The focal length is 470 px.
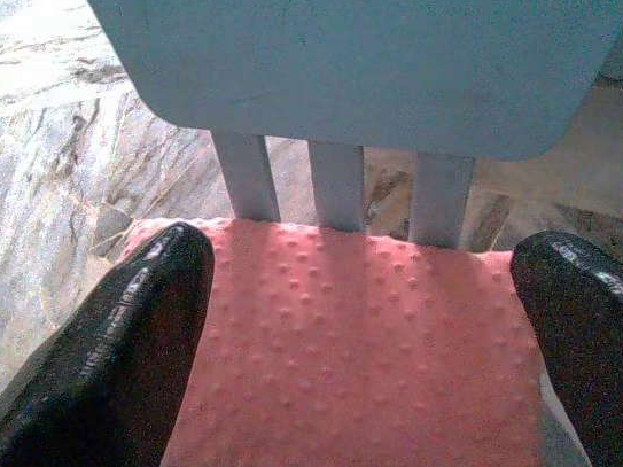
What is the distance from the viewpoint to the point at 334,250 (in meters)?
0.42

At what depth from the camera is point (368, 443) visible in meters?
0.34

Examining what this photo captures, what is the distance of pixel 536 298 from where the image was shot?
0.310ft

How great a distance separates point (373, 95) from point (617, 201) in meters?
0.71

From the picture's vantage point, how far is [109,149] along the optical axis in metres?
1.06

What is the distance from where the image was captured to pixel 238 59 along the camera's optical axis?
12.76 inches

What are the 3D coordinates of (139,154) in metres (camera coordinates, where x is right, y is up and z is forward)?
(-0.377, 0.174, 1.039)

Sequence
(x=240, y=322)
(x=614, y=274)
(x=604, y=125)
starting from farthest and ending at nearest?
(x=604, y=125), (x=240, y=322), (x=614, y=274)

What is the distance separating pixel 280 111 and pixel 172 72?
8.7 cm

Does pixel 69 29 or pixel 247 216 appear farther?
pixel 69 29

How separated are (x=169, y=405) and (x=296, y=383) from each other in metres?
0.29

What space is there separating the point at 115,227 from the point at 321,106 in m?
0.74

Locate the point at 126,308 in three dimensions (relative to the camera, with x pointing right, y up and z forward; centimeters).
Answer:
(-2.7, -1.1, 7.0)

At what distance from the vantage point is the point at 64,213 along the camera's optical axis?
99.1 cm

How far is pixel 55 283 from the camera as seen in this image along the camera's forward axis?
2.978ft

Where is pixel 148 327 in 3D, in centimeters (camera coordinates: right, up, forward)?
(-2.4, -1.4, 7.1)

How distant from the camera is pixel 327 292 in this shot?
39.5 cm

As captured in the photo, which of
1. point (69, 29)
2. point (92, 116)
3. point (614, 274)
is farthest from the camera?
point (69, 29)

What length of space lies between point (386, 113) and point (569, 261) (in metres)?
0.26

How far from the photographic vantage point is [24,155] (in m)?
1.10

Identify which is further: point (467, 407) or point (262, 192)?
point (262, 192)

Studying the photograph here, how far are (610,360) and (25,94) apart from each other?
143.9cm

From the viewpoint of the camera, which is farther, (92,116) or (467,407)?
(92,116)
